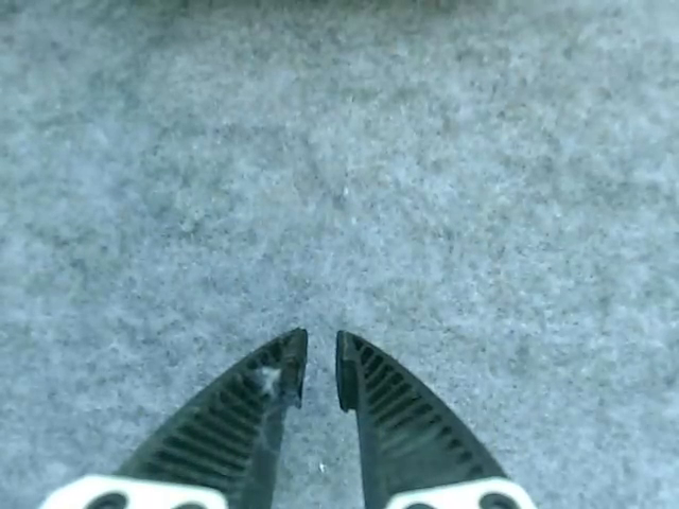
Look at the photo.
Depth of the spot at pixel (x=550, y=334) from the viewer? Report lengths in cm. Reply in plain English.

The spot at pixel (x=550, y=334) sits about 14 centimetres away.

Roughly how far is the spot at pixel (x=662, y=491) from the spot at pixel (x=48, y=344) in the actual scene? Report lengths in cm. Reply in plain English.

The distance is about 18 centimetres.

Tell me the distance from the viewpoint to the spot at pixel (x=48, y=344). Report lengths in cm. Reply in plain English.

Looks like 14 centimetres.

